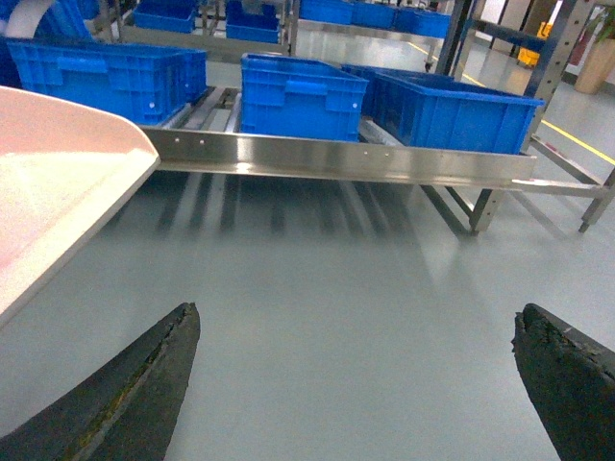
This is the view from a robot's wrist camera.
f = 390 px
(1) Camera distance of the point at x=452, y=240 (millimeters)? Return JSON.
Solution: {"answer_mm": 1389}
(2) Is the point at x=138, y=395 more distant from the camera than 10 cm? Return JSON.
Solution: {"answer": false}
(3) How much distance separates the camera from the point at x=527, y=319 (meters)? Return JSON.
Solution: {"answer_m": 0.095}
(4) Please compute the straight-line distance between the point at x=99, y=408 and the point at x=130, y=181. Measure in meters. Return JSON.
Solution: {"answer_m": 0.245}
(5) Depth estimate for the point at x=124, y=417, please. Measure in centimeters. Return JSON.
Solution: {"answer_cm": 7.2}
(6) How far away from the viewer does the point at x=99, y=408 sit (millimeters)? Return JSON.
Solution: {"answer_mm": 65}
